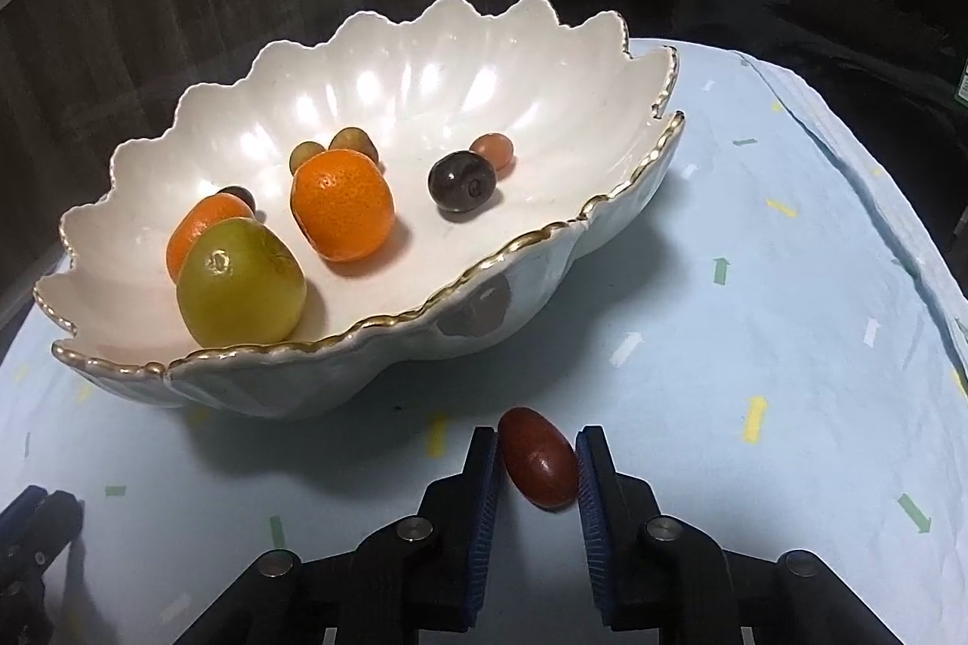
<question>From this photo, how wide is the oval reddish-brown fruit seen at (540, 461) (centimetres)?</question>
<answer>Looks like 1.8 centimetres.</answer>
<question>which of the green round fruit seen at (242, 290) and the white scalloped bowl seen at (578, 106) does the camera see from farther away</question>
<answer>It would be the white scalloped bowl.</answer>
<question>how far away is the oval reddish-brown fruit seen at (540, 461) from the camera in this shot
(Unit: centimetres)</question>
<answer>11.4 centimetres from the camera.</answer>
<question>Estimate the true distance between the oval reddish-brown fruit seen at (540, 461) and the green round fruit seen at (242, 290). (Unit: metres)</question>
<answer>About 0.103 metres apart.</answer>
